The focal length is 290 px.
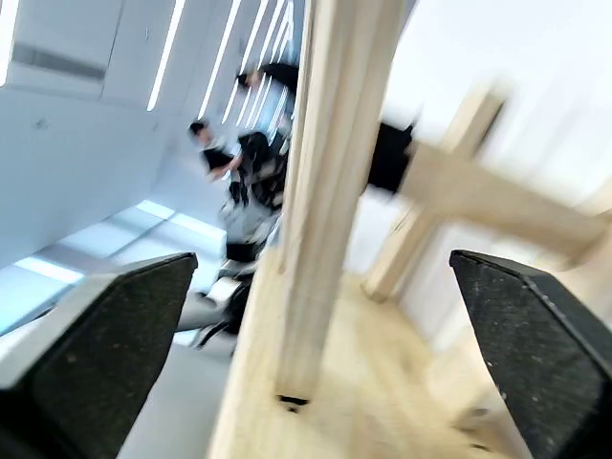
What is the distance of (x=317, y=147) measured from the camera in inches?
3.35

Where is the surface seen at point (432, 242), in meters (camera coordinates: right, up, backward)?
(0.115, 0.001, -0.288)

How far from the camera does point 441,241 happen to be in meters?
0.28

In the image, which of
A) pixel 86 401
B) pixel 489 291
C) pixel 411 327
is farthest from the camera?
pixel 411 327

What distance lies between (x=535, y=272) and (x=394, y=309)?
233 millimetres

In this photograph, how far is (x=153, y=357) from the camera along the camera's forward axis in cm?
7.3

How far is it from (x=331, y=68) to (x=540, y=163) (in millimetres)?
197

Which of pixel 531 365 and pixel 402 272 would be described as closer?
pixel 531 365

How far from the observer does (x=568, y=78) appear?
0.20 m

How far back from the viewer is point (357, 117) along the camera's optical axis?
83 millimetres

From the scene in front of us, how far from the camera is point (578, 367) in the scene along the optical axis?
0.166ft

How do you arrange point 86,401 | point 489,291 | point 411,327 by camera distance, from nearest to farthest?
1. point 86,401
2. point 489,291
3. point 411,327

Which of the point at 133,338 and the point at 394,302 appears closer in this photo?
the point at 133,338

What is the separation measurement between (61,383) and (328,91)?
0.09m

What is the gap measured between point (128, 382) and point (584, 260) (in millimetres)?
191

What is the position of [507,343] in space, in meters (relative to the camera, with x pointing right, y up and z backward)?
(0.046, -0.024, -0.070)

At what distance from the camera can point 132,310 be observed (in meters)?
0.07

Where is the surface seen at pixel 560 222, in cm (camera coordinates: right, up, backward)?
(11.3, 1.0, -13.5)

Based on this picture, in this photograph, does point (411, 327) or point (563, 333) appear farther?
point (411, 327)

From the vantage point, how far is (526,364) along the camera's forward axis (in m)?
0.06

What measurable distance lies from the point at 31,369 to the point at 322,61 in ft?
0.29

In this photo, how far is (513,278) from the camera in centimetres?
7.0
